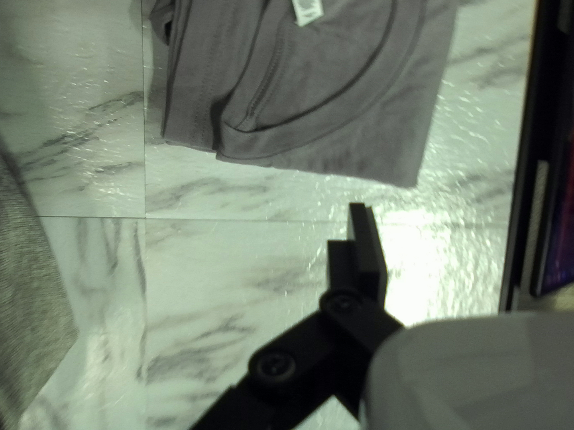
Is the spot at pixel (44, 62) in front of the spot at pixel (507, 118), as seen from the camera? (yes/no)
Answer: yes
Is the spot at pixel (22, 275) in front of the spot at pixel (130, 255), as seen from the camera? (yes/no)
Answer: yes
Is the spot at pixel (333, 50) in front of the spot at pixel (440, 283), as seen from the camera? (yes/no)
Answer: yes
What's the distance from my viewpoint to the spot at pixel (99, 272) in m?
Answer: about 0.336 meters
